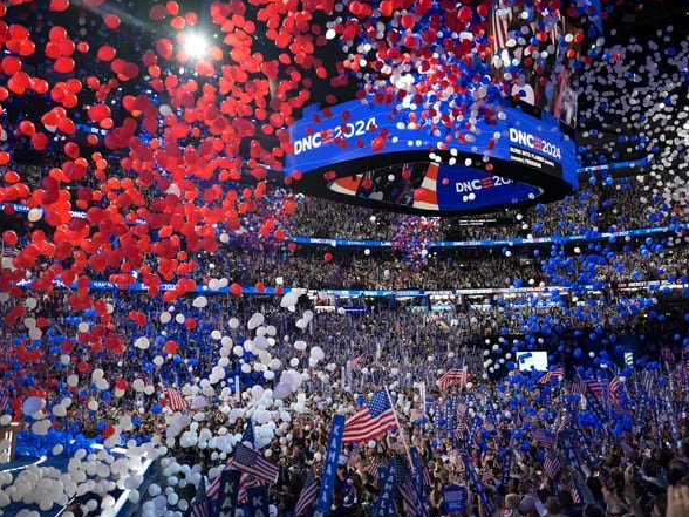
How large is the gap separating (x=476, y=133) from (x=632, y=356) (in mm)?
25581

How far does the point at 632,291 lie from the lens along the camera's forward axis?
114 feet

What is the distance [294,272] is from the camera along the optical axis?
3327cm

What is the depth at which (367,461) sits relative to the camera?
11070 mm

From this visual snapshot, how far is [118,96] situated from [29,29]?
589 cm

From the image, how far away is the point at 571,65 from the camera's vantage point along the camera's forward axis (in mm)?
9522

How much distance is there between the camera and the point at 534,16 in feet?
28.0

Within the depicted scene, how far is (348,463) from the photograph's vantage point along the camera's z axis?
33.4 ft

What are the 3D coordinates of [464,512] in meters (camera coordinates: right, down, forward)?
(1.17, 2.49, 6.81)

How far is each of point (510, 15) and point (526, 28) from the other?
0.29 m

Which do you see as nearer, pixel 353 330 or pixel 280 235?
pixel 280 235

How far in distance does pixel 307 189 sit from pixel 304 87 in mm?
1801

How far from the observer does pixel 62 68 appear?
22.3ft

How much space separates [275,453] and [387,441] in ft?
6.12

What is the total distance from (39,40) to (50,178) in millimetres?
9574

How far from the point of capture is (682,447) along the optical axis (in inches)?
273

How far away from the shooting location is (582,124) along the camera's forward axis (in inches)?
670

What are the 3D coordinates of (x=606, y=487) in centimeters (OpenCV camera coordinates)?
(221, 193, 591)

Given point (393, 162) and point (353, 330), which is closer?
point (393, 162)

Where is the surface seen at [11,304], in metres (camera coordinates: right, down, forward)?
(-9.59, 1.32, 19.76)

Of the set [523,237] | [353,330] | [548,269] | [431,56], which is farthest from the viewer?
[523,237]

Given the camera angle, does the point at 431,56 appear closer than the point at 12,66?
No

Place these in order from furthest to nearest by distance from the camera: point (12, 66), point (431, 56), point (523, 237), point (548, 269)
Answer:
point (523, 237)
point (548, 269)
point (431, 56)
point (12, 66)
